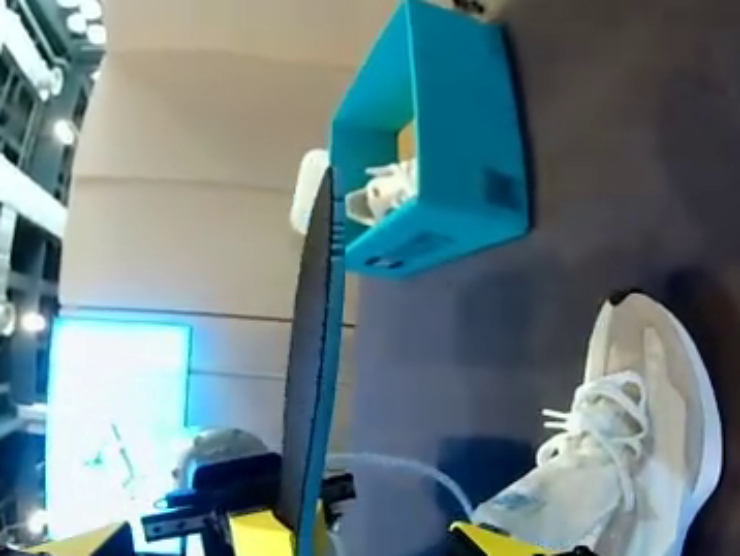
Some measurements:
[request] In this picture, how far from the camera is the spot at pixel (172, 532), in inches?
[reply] About 8 inches.
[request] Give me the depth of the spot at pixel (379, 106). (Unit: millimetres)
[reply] About 738 millimetres.
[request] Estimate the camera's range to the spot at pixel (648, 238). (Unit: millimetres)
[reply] About 310 millimetres.
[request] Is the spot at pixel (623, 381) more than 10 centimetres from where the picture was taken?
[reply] Yes.
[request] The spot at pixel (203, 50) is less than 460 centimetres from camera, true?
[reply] Yes.
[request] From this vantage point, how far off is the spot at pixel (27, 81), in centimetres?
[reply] About 436 centimetres.
